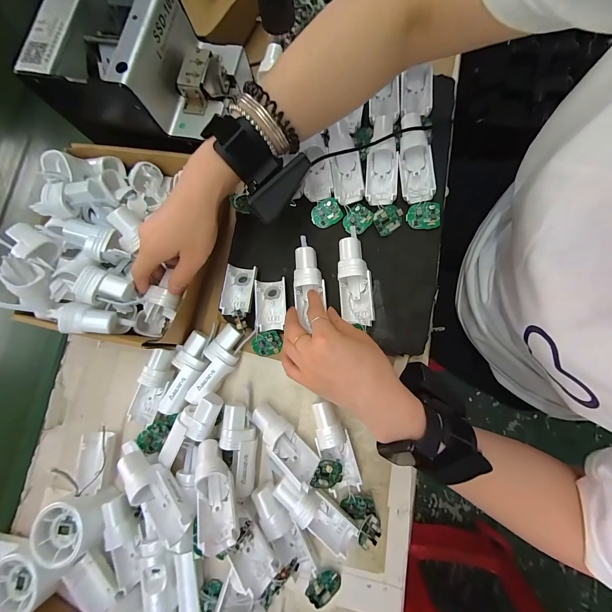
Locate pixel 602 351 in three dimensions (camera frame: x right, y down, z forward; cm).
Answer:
(18.6, 2.8, 19.5)

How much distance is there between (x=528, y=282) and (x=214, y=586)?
426 millimetres

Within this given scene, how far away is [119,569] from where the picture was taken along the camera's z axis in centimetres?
32.5

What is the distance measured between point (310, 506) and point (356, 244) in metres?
0.263

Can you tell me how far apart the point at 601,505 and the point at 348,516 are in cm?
20.2

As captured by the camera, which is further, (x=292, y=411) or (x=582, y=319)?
(x=292, y=411)

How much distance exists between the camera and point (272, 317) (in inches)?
13.67

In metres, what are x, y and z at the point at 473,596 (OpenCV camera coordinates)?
(0.457, 0.793, 0.865)

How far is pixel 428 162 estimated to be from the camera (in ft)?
1.078

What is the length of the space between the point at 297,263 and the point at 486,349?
27.4 cm

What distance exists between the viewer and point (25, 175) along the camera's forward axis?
1.511 feet

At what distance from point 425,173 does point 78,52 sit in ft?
1.256

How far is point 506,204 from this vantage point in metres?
0.386

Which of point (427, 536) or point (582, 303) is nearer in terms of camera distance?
point (582, 303)

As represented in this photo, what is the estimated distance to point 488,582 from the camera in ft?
2.937

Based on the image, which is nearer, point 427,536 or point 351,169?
point 351,169

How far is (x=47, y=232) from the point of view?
11.58 inches

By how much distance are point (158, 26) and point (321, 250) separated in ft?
0.885

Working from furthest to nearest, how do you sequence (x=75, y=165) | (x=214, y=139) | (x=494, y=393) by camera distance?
(x=494, y=393)
(x=75, y=165)
(x=214, y=139)

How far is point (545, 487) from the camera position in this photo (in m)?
0.264

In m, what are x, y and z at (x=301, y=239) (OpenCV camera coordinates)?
(-0.006, -0.079, 0.348)

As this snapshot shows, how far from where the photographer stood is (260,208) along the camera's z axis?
0.898 ft

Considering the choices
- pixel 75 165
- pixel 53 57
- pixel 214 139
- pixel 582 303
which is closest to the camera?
pixel 582 303
